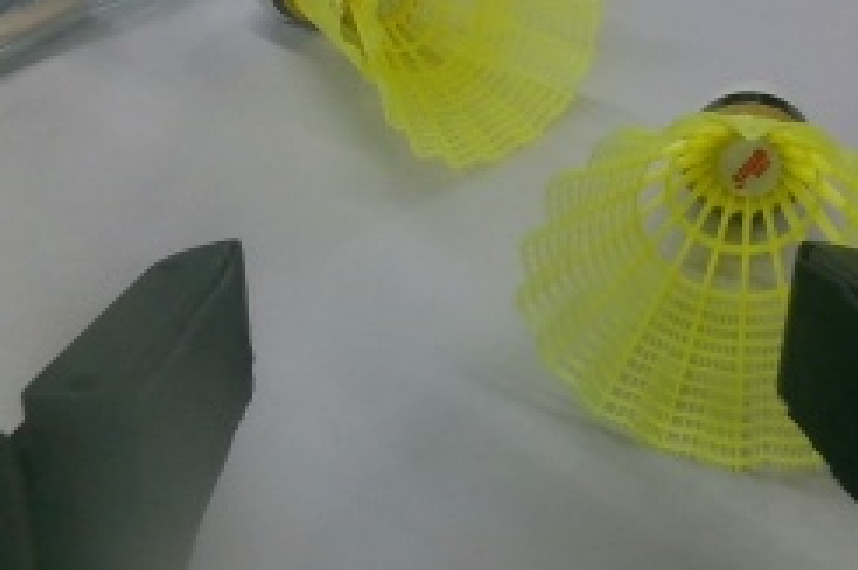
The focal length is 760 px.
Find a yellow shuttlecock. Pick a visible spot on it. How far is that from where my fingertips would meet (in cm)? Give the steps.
Where the fingertips would meet: pixel (507, 281), depth ≈ 11.2 cm
Yellow shuttlecock: pixel (688, 211), depth ≈ 15.9 cm
Ahead = object depth − fingertip depth = 15.9 − 11.2 = 4.7 cm
Right of the fingertips ≈ 4.1 cm
Down from the fingertips ≈ -1.2 cm
Straight-line distance = √(ahead² + right² + down²) = √(4.7² + 4.1² + (-1.2)²) = 6.4 cm
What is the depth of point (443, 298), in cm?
16.5
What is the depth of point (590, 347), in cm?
14.1
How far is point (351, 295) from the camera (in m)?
0.168
